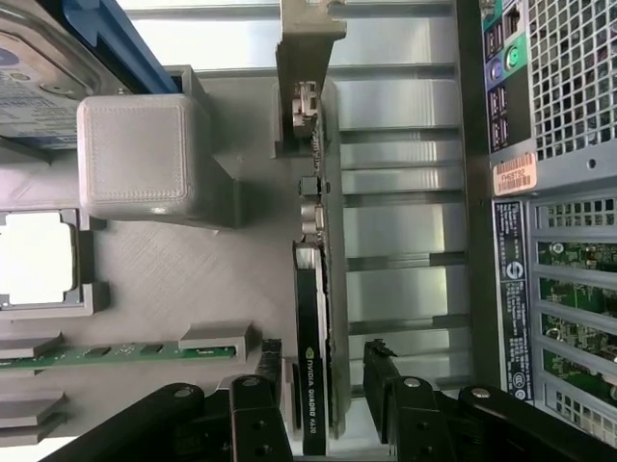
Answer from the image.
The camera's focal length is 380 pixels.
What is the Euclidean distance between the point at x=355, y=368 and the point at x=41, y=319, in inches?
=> approximately 7.4in
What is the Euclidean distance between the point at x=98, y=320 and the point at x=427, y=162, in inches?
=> approximately 8.7in
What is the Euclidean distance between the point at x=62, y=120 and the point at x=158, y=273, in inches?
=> approximately 3.8in
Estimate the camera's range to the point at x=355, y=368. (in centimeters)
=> approximately 23.7cm
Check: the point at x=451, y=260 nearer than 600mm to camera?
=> yes
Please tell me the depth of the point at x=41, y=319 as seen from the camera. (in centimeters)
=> approximately 21.6cm
